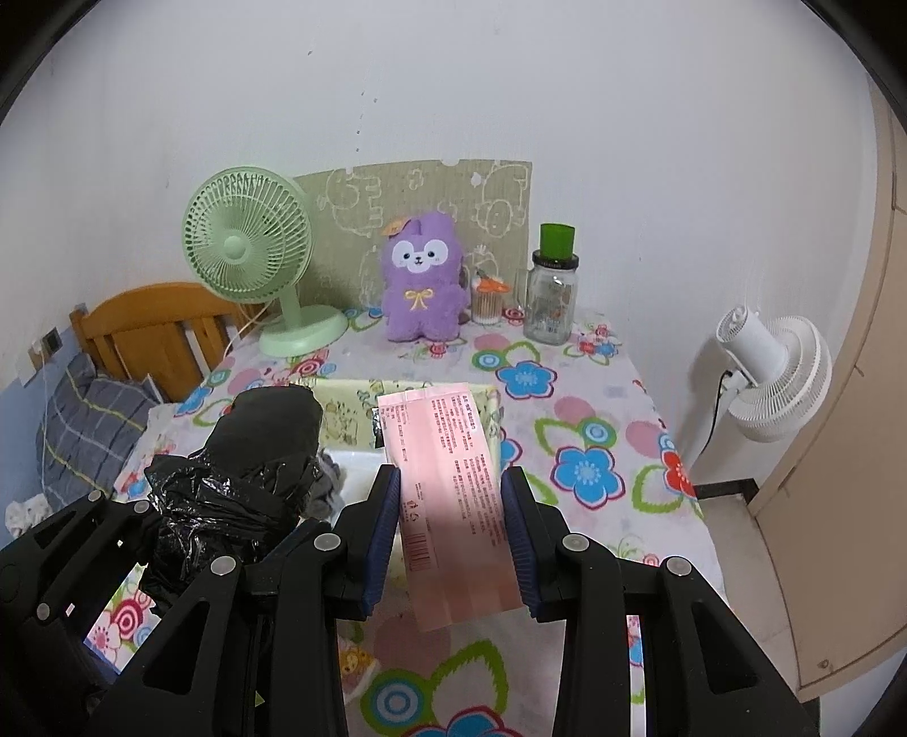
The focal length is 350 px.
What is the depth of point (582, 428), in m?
0.388
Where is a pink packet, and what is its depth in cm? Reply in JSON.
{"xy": [461, 576], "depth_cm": 10.6}
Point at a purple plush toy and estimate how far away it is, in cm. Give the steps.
Position in the image: (423, 300)
Opposite edges: (383, 276), (459, 277)
Apparent size = sqrt((459 - 383)**2 + (277 - 276)**2) = 76 px
Real size ~ 12.3 cm
Depth = focal length * real size / apparent size = 350 * 12.3 / 76 = 56.6 cm
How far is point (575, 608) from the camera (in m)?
0.061
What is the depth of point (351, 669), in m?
0.174
